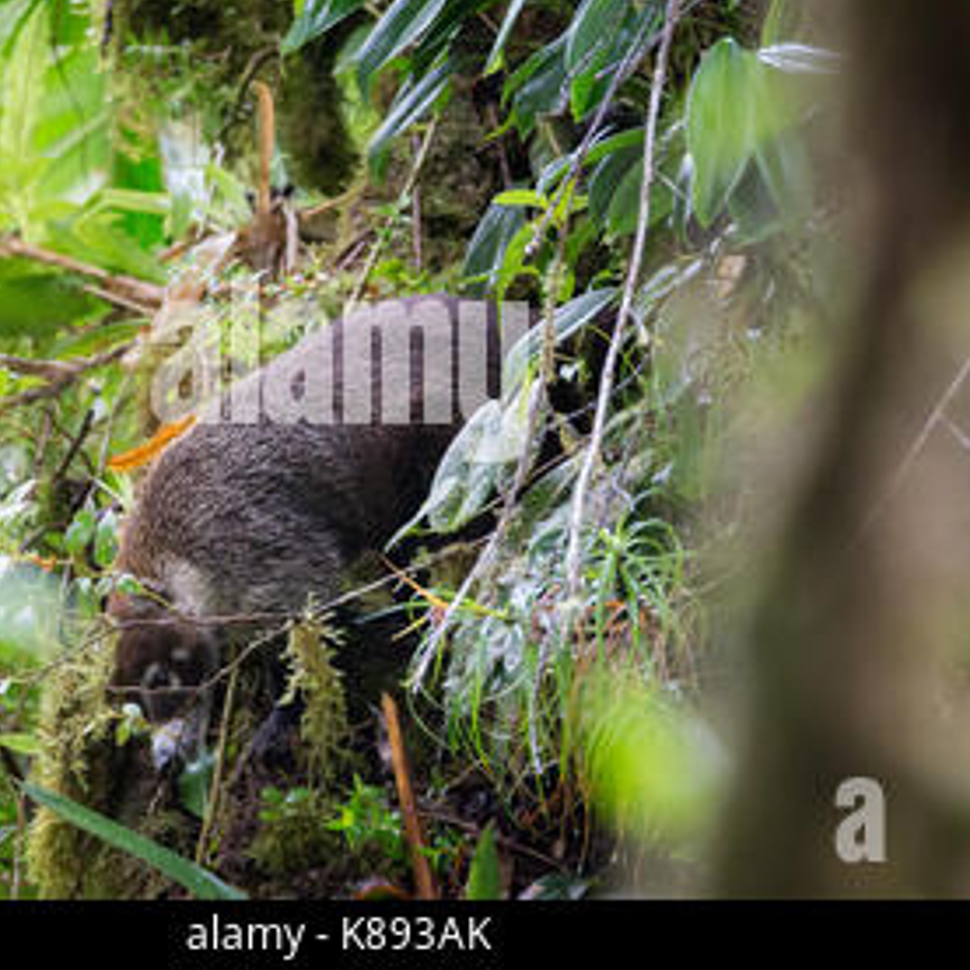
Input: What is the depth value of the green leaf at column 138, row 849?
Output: 165 cm.
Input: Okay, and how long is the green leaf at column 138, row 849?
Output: 21 cm.
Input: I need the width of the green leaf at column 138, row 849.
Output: 2 cm.
